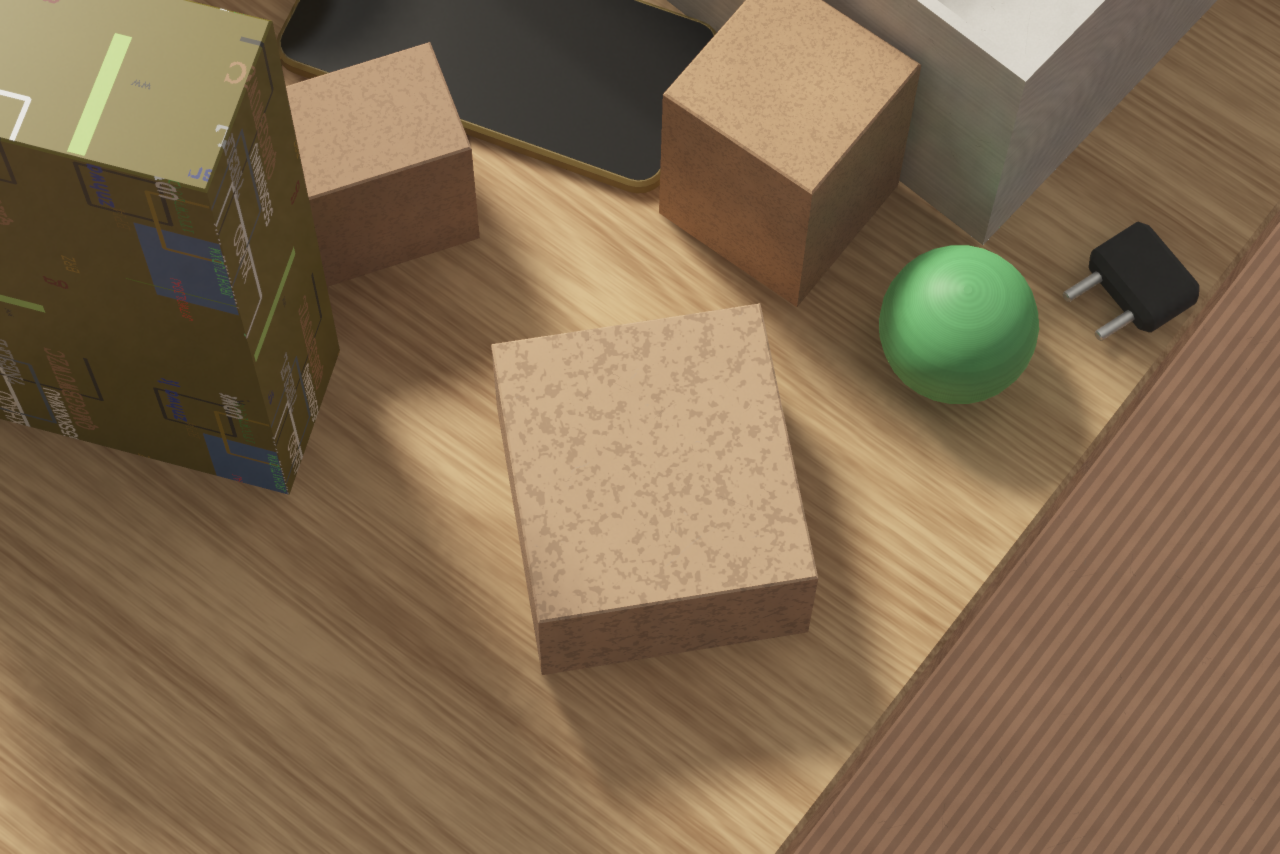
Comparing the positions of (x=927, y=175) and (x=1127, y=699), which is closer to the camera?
(x=927, y=175)

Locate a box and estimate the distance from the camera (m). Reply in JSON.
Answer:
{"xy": [384, 163], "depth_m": 1.001}

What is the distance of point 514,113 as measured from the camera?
1080 mm

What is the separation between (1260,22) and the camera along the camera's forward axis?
43.64 inches

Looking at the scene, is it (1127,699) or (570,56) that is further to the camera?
(1127,699)

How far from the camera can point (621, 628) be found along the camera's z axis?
0.969 m

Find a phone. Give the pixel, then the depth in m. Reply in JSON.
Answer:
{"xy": [525, 70], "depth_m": 1.087}

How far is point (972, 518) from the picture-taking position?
3.364 feet

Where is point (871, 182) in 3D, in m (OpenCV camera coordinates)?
(0.084, -0.088, 1.039)

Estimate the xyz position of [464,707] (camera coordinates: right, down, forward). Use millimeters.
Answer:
(-61, 97, 996)

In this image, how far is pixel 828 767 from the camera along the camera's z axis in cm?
98.8

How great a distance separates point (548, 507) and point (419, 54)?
17.4cm

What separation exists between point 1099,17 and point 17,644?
0.432 m

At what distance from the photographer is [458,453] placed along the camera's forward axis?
1.034m

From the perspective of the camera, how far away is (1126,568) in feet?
6.445

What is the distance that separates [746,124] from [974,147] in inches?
3.46

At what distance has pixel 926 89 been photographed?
1012mm

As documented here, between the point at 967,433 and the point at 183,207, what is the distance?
333 millimetres
